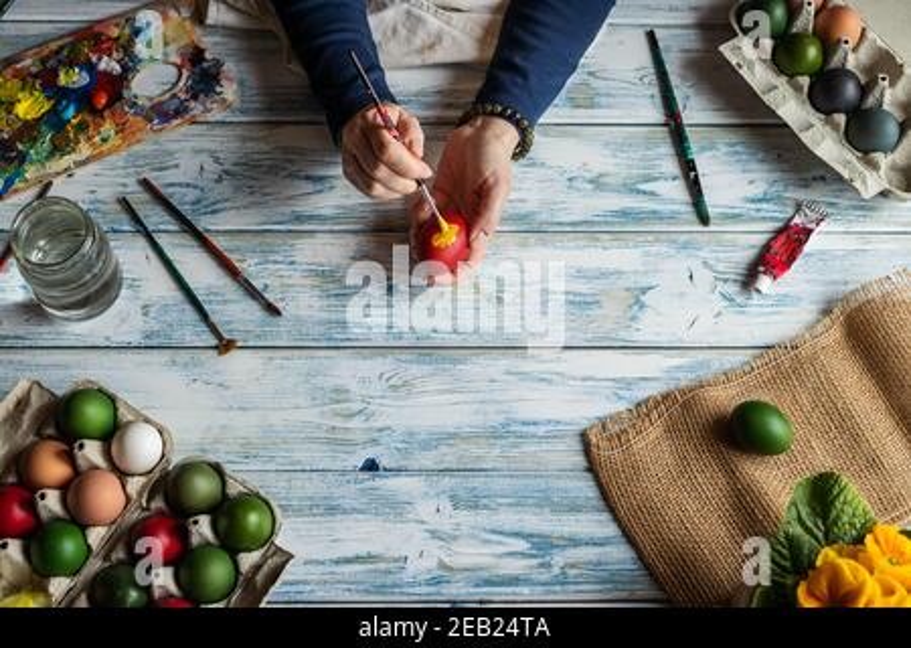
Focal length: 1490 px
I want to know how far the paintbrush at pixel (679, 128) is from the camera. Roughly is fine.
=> Roughly 141 centimetres from the viewpoint.
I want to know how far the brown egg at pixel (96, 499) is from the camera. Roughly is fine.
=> Roughly 116 centimetres from the viewpoint.
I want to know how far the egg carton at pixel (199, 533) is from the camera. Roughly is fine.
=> Roughly 117 centimetres from the viewpoint.
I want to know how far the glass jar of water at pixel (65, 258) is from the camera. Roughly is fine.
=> Roughly 125 centimetres from the viewpoint.
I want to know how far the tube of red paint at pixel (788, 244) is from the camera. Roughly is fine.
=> Roughly 135 centimetres from the viewpoint.
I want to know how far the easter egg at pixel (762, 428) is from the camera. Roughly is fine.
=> Roughly 124 centimetres from the viewpoint.
